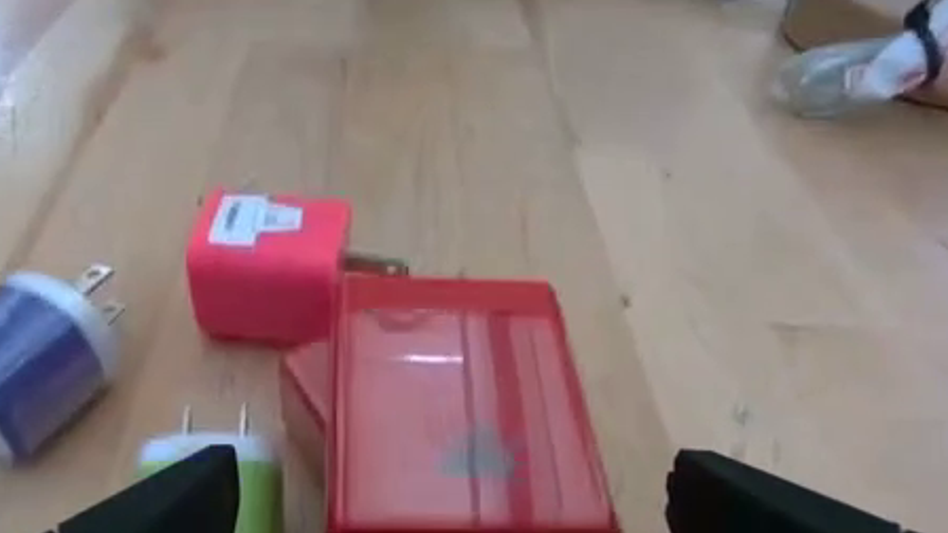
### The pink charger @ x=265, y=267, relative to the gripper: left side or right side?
left

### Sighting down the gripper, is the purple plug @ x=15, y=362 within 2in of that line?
no

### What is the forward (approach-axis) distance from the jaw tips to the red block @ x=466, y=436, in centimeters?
0.6

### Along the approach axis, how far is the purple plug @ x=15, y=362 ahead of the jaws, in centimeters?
4.5

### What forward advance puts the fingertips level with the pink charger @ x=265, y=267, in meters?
0.075

